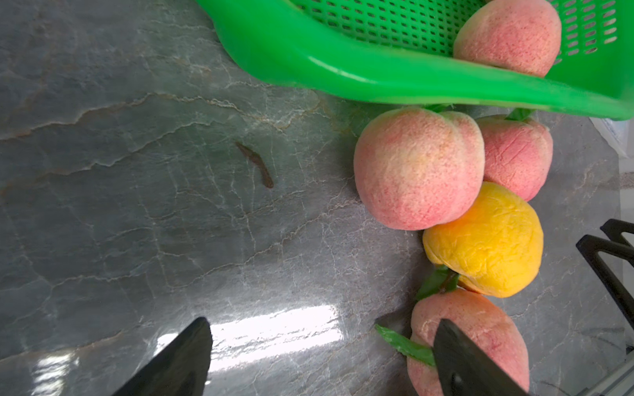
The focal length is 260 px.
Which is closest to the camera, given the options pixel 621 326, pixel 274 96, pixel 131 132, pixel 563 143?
pixel 131 132

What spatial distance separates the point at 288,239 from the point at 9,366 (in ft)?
0.419

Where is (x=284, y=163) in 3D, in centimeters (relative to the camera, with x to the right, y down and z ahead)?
(-2.1, -2.1, 16.5)

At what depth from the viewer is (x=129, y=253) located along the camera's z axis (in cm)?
12.7

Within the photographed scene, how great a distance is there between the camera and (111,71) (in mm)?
122

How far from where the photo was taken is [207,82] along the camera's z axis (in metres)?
0.142

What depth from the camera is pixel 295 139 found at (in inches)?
6.62

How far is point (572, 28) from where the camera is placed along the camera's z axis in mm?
250

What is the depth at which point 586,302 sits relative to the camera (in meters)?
0.400

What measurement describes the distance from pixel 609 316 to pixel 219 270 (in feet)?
2.108

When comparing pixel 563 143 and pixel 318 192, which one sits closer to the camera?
pixel 318 192

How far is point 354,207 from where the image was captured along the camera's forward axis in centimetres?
19.2

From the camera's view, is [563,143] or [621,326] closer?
[563,143]

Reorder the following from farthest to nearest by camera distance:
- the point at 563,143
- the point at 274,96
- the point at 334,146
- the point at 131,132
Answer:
1. the point at 563,143
2. the point at 334,146
3. the point at 274,96
4. the point at 131,132

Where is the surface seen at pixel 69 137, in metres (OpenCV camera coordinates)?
(-0.111, -0.025, 0.116)

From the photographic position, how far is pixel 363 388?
19.7cm

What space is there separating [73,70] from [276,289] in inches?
5.68

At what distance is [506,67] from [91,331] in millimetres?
292

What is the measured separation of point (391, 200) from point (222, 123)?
10.3cm

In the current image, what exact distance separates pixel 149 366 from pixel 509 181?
0.767 feet

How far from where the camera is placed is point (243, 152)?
0.151 metres

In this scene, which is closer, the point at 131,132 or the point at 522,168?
the point at 131,132

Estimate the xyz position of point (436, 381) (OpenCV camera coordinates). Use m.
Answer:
(0.079, 0.113, 0.178)
